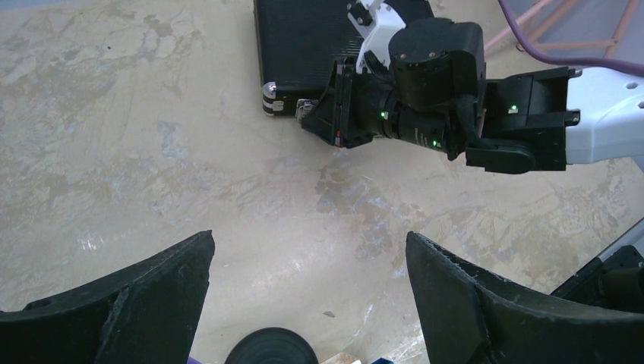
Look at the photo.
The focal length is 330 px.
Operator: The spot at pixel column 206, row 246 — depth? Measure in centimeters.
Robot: I'd estimate 14 centimeters.
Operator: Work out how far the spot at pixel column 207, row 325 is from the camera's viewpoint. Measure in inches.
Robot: The camera is 14 inches from the spot at pixel column 207, row 325.
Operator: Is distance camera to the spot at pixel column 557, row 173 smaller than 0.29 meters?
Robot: no
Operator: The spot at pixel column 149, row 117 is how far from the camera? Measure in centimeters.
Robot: Around 44 centimeters.
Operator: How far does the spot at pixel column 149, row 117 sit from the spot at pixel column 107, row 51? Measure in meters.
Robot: Approximately 0.12 meters.
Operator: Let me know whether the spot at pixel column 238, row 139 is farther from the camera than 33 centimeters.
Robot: yes
